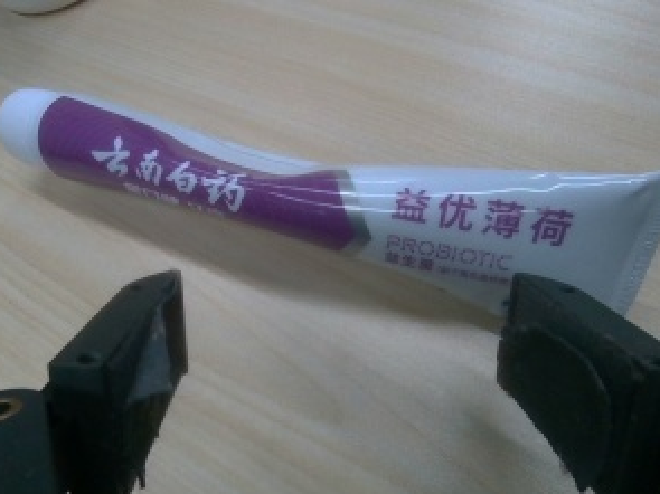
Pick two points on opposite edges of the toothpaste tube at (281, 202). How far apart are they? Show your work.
Real span: about 17.1 cm
Edge pixels: (54, 173), (651, 251)
Apparent span = sqrt((651 - 54)^2 + (251 - 173)^2) = 602 px
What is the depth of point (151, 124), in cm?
14.6
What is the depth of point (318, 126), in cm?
17.3
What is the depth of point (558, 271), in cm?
11.3
